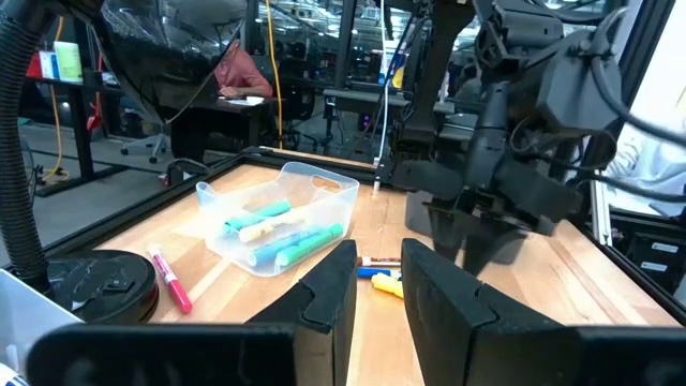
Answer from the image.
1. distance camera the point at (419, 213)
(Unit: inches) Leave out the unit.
21.8
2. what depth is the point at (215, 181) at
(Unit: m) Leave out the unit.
0.667
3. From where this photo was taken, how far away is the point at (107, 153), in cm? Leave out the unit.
321.3
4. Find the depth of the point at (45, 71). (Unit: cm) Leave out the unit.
208.8
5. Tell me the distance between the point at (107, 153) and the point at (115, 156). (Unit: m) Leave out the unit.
0.107
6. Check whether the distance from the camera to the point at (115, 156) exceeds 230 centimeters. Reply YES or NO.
YES
